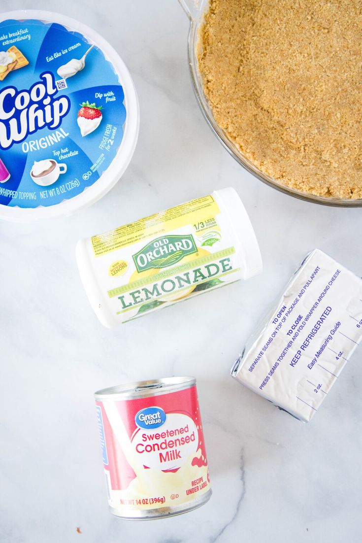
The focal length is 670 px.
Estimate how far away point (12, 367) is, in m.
0.549
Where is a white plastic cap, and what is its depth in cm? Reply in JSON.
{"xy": [242, 230], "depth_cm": 48.2}
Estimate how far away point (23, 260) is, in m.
0.549
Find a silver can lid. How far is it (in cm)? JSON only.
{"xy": [145, 388], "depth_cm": 47.7}
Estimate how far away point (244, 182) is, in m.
0.548
